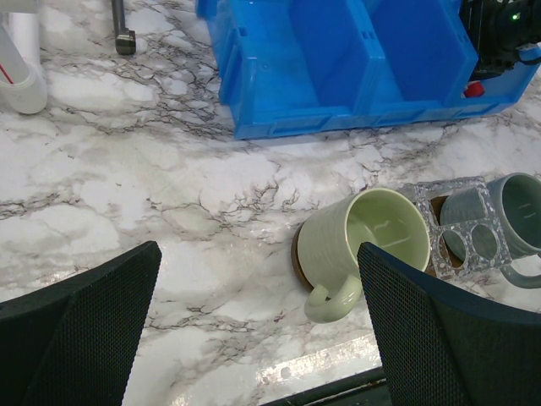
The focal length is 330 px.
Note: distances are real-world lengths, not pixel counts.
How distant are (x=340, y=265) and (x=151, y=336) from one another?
0.188 m

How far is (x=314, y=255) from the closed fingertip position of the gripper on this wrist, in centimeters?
17.5

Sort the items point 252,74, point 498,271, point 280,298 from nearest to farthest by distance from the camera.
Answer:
point 252,74 → point 280,298 → point 498,271

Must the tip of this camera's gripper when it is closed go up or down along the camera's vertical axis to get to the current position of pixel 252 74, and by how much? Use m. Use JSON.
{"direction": "up", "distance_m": 0.143}

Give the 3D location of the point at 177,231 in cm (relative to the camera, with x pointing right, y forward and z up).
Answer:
(-10.1, 34.6, -2.5)

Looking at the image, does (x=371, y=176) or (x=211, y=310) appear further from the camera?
(x=371, y=176)

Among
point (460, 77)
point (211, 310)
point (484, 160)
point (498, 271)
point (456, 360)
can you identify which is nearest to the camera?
point (456, 360)

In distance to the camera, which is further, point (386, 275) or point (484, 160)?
point (484, 160)

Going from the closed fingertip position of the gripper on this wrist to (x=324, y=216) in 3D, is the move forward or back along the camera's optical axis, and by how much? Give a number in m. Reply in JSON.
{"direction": "forward", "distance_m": 0.170}

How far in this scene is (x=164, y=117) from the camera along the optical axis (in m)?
0.380

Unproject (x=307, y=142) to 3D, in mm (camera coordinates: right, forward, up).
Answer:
(44, 433, 84)

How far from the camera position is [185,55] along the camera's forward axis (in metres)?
0.414

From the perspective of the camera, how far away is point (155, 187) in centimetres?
35.3

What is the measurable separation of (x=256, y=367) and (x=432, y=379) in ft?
0.920

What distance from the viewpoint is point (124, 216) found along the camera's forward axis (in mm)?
334

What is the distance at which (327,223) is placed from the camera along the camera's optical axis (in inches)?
11.97

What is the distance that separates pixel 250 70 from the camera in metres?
0.309

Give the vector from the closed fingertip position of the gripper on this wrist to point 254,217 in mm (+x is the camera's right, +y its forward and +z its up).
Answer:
(-15, 229, 7)

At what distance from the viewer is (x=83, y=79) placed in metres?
0.364

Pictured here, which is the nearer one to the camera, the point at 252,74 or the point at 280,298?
the point at 252,74

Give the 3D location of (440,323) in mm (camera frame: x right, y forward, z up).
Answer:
(39, 77, -27)

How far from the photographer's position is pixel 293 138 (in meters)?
0.428

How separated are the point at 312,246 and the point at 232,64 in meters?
0.199

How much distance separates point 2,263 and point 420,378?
34.5 cm

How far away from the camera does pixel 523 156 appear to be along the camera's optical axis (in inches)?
22.43

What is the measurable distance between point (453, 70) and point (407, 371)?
0.449m

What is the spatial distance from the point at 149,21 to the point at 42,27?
0.381 ft
